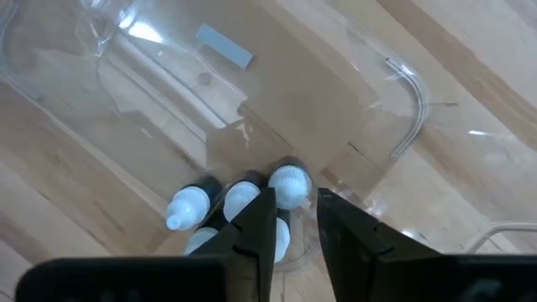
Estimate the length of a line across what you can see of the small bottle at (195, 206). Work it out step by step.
Actual size ~ 1.8 cm
Endpoints: (179, 191), (205, 216)
Size in the image = sqrt((205 - 179)**2 + (216 - 191)**2) = 36 px
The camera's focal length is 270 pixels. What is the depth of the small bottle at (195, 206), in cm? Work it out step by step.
Distance from the camera = focal length * actual size / size in the image = 270 * 1.8 / 36 = 13.5 cm
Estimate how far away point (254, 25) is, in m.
0.15
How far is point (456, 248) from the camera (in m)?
0.16
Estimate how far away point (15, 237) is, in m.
0.18
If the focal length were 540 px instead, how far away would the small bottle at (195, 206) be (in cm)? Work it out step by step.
Distance from the camera = focal length * actual size / size in the image = 540 * 1.8 / 36 = 27.0 cm
